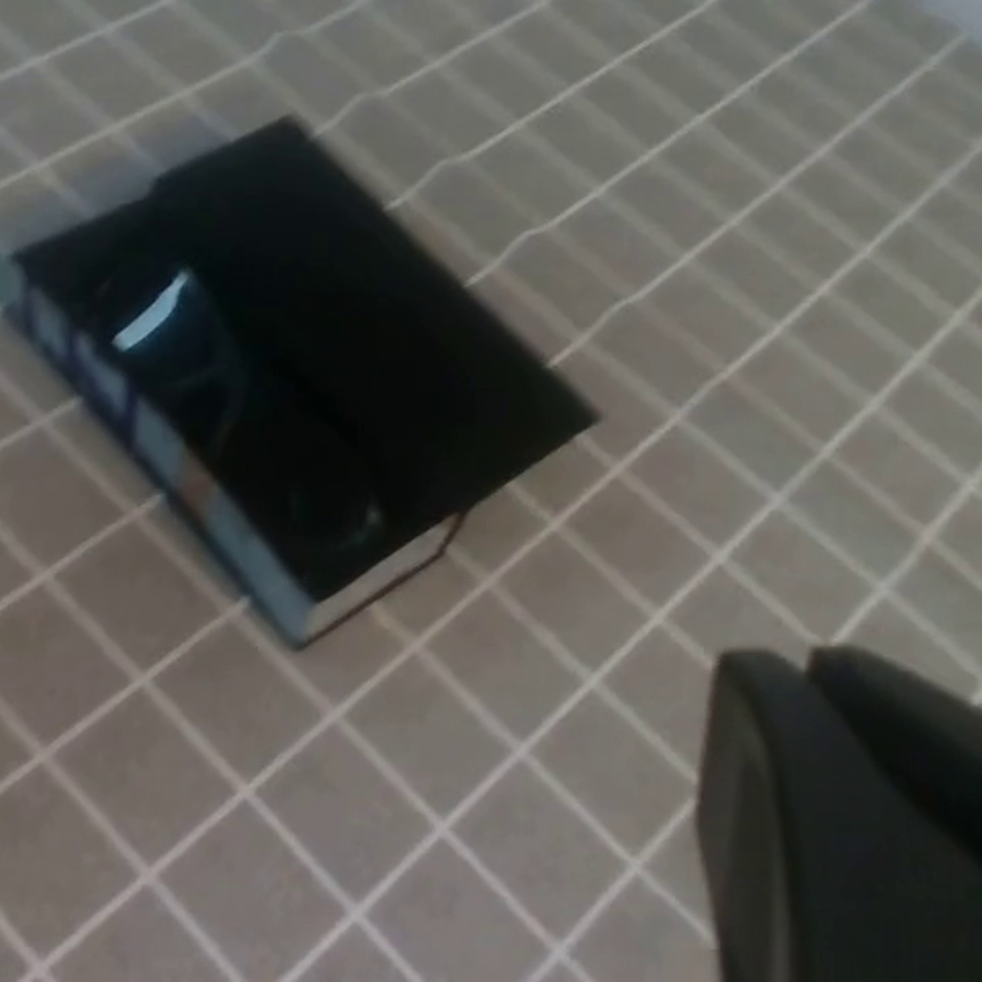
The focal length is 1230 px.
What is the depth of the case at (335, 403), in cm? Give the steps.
Actual size ≈ 16.5 cm
Edge pixels: (148, 187), (452, 538)
Size in pixels = √((452 − 148)² + (538 − 187)²) = 464 px
Depth = focal length × actual size / size in pixels = 1230 × 16.5 / 464 = 43.7 cm
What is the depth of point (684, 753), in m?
0.407
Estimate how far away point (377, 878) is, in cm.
36.9
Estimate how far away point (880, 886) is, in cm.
6.3
